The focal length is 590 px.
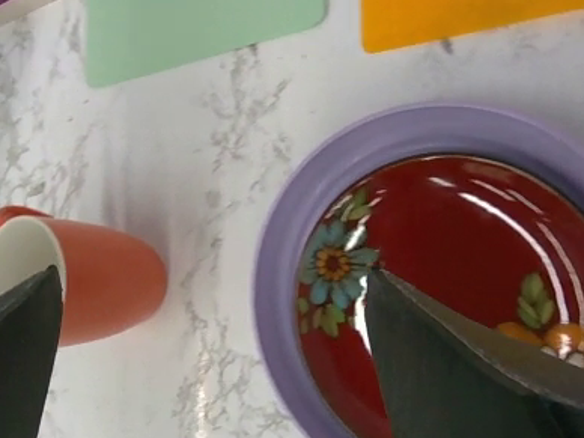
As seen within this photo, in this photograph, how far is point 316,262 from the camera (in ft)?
1.097

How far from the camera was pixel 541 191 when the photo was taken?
279 mm

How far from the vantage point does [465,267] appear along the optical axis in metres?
0.305

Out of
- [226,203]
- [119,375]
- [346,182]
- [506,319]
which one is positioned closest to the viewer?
[506,319]

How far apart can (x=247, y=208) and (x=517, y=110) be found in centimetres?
16.8

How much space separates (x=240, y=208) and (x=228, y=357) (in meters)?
0.098

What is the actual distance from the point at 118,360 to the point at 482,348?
381 mm

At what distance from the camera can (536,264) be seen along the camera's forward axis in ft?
0.946

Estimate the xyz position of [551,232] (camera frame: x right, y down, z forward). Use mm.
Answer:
(116, 6, 281)

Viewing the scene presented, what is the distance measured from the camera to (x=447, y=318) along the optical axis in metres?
0.113

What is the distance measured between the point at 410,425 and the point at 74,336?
0.888 ft

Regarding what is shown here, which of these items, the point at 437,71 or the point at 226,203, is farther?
the point at 226,203

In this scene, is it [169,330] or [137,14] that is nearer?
[169,330]

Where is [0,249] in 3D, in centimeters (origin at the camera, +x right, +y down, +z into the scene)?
(-18.7, 2.0, 35.8)

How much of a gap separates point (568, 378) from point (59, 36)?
1.676ft

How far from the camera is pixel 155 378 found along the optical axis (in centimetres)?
41.3

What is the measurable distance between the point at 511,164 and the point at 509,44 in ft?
0.231

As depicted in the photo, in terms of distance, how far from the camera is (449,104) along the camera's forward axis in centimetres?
30.0

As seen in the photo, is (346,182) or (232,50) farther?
(232,50)

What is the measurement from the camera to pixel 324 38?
0.368m

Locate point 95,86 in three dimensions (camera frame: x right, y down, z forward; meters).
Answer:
(-0.162, -0.109, 0.466)

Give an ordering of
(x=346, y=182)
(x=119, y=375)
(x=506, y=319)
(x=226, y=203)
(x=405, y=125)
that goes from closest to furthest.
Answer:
(x=506, y=319) → (x=405, y=125) → (x=346, y=182) → (x=226, y=203) → (x=119, y=375)

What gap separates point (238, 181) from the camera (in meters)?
0.391
